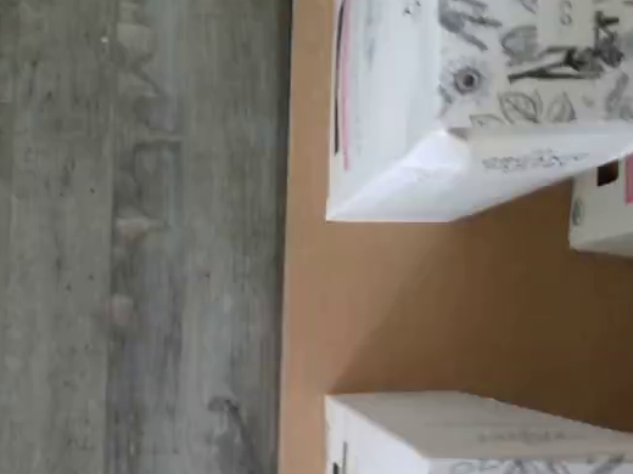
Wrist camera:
Please compare point x=195, y=12 and point x=335, y=40 and say which is nearer to the camera. Reply in plain English.
Point x=335, y=40 is closer to the camera.
Please compare point x=532, y=323 and point x=107, y=4 and say which is nearer to the camera. Reply in plain English.
Point x=532, y=323 is closer to the camera.
Please compare point x=50, y=361 and point x=399, y=63 and say which is nearer to the camera. Reply in plain English.
Point x=399, y=63 is closer to the camera.
Say the depth of point x=623, y=323. Reply in plain English.
About 0.377 metres.
How far off is point x=623, y=323 from point x=107, y=4? Reply in plain English.
0.334 metres or so.
